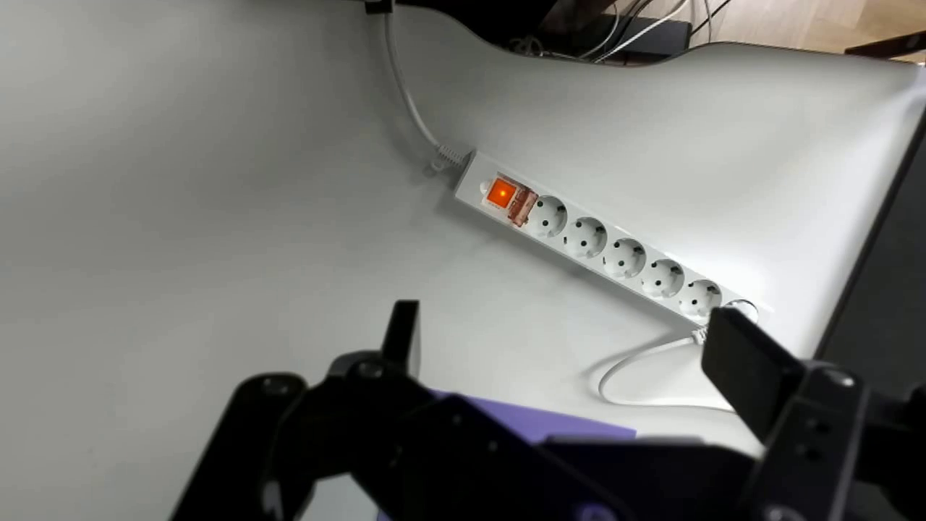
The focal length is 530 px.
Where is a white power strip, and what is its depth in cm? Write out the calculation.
Pixel: (512, 200)
Edge pixels: (594, 272), (619, 226)
Apparent size = √((619 − 594)² + (272 − 226)²) = 52 px
Real size ≈ 4.8 cm
Distance = focal length × real size ÷ apparent size = 530 × 4.8 ÷ 52 = 48.9 cm
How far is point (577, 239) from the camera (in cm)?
49.7
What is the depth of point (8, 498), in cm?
60.2
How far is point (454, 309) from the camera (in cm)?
54.3
